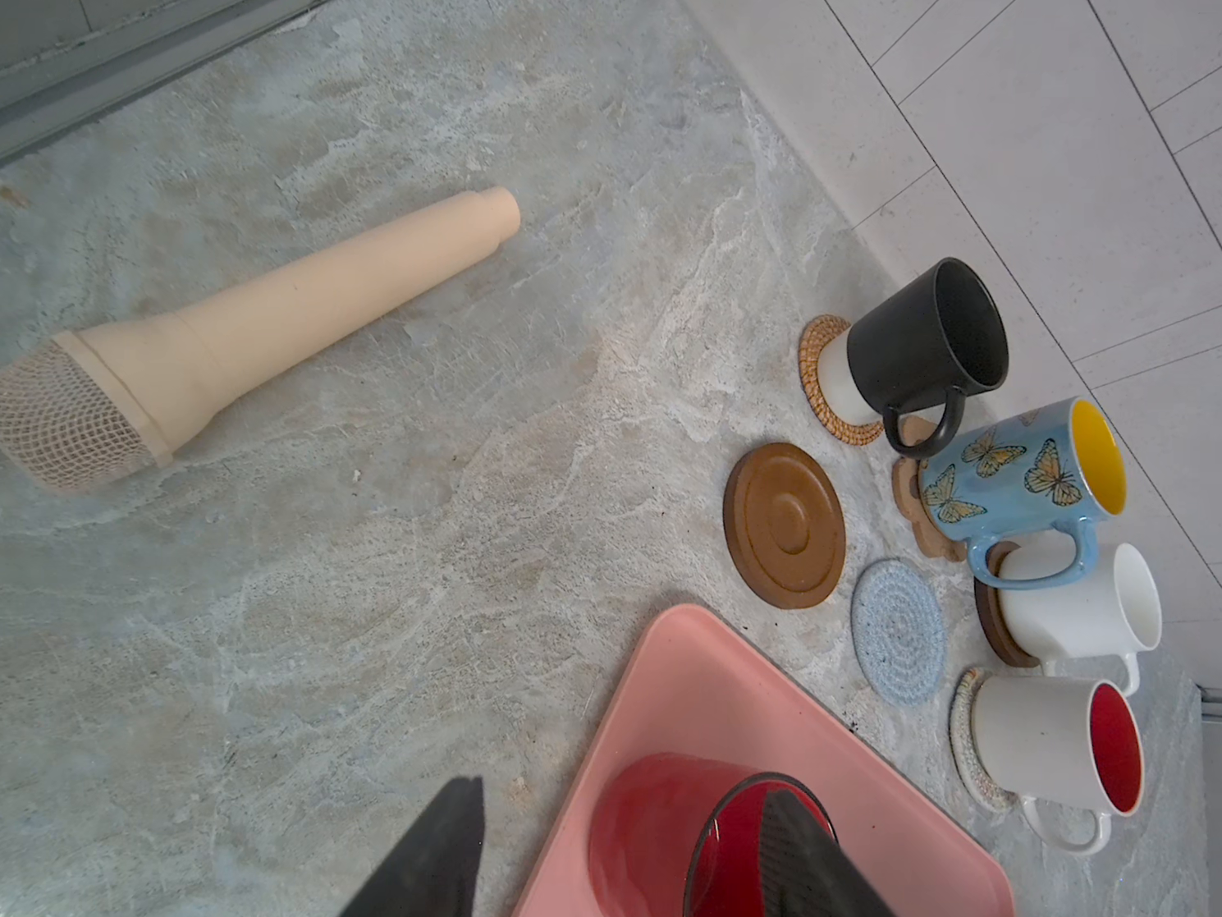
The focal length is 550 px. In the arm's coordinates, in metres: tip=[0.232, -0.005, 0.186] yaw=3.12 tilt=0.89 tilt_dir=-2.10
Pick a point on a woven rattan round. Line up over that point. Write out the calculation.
Woven rattan round: pixel (819, 366)
Spot straight below the gripper: (402, 718)
Offset right in the image ≈ 0.289 m
Offset up in the image ≈ 0.232 m
Image right, in the arm's axes = (cos(yaw), sin(yaw)) = (cos(3.12), sin(3.12)) = (-1.000, 0.022)
Image up, in the arm's axes = (-sin(yaw), cos(yaw)) = (-0.022, -1.000)
Move = offset right × image right + offset up × image up = 0.289 × (-1.000, 0.022) + 0.232 × (-0.022, -1.000) = (-0.294, -0.226) m
New position = tip + move = (0.232, -0.005) + (-0.294, -0.226) = (-0.062, -0.231) m
Distance to move = √((-0.294)² + (-0.226)²) = 0.371 m
Already lined up (within 0.02 m)? 0.371 ≥ 0.02, so no
